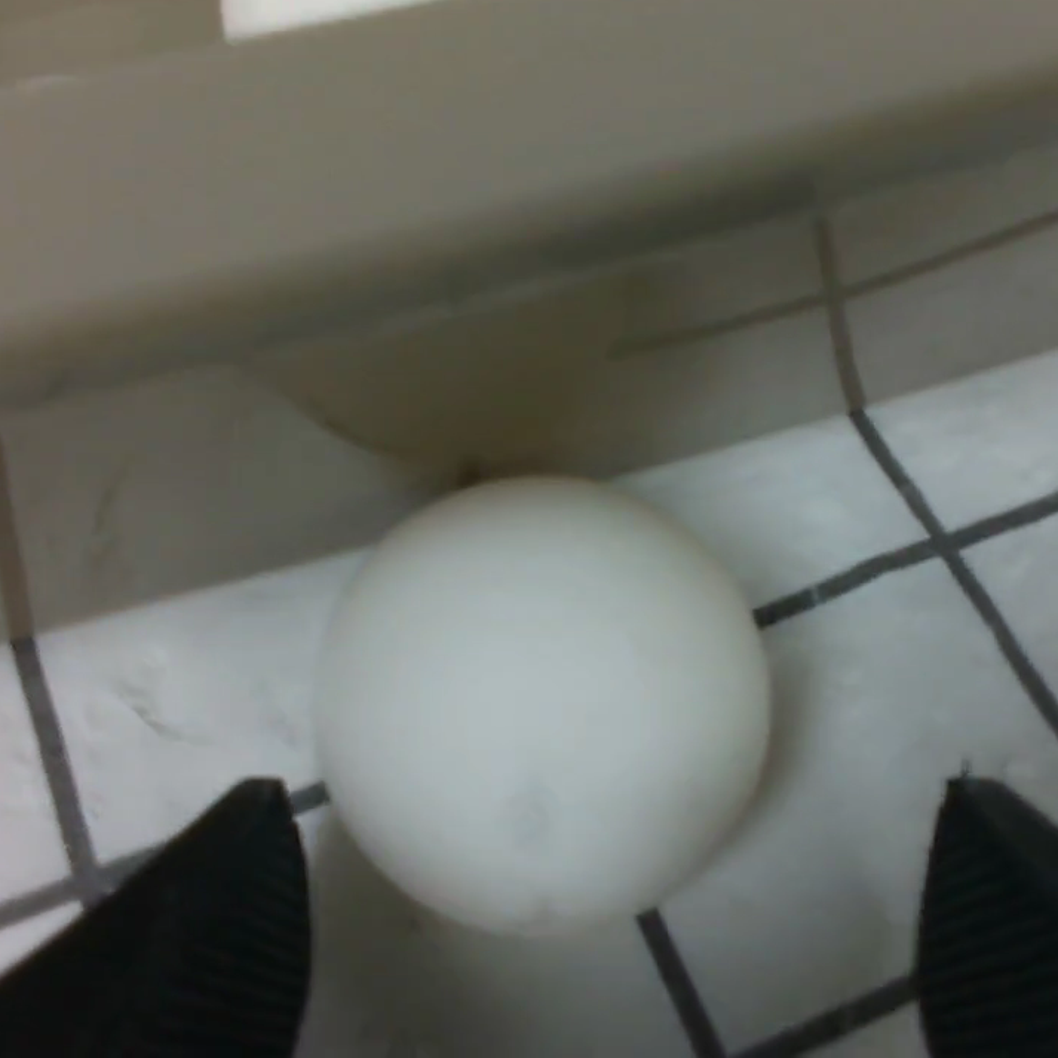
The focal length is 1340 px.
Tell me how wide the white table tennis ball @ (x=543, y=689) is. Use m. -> I'd estimate 0.041 meters.
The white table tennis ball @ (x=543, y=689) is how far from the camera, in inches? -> It's roughly 4.4 inches from the lens.
